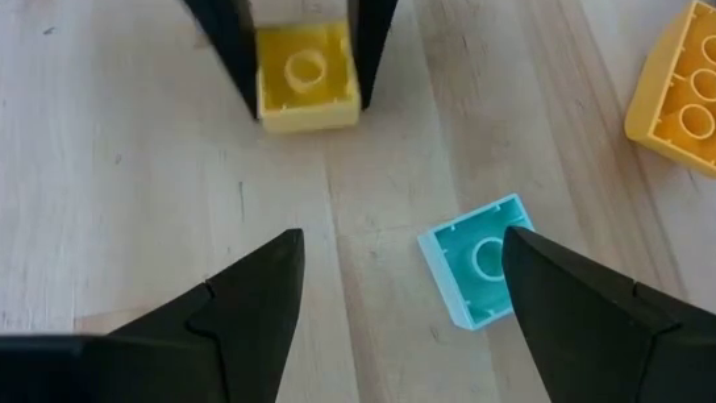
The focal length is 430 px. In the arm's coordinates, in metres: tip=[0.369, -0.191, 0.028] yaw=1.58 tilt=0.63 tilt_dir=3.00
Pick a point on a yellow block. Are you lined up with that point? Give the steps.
Yellow block: at (699, 79)
Where the gripper would land if it went straight down: (385, 256)
Gap right in the image ≈ 0.116 m
Gap up in the image ≈ 0.063 m
Image right, in the arm's axes = (cos(yaw), sin(yaw)) = (cos(1.58), sin(1.58)) = (-0.009, 1.000)
Image up, in the arm's axes = (-sin(yaw), cos(yaw)) = (-1.000, -0.009)
Move = gap right × image right + gap up × image up = 0.116 × (-0.009, 1.000) + 0.063 × (-1.000, -0.009) = (-0.064, 0.115) m
New position = tip + move = (0.369, -0.191) + (-0.064, 0.115) = (0.305, -0.076) m
Distance to move = √((-0.064)² + 0.115²) = 0.132 m
Lined up (within 0.02 m)? 0.132 ≥ 0.02, so no
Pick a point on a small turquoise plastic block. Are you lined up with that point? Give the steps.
Small turquoise plastic block: at (462, 244)
Where the gripper would land if it went straight down: (385, 256)
Gap right in the image ≈ 0.021 m
Gap up in the image ≈ 0.003 m
Image right, in the arm's axes = (cos(yaw), sin(yaw)) = (cos(1.58), sin(1.58)) = (-0.009, 1.000)
Image up, in the arm's axes = (-sin(yaw), cos(yaw)) = (-1.000, -0.009)
Move = gap right × image right + gap up × image up = 0.021 × (-0.009, 1.000) + 0.003 × (-1.000, -0.009) = (-0.003, 0.021) m
New position = tip + move = (0.369, -0.191) + (-0.003, 0.021) = (0.366, -0.170) m
Distance to move = √((-0.003)² + 0.021²) = 0.021 m
Lined up (within 0.02 m)? 0.021 ≥ 0.02, so no
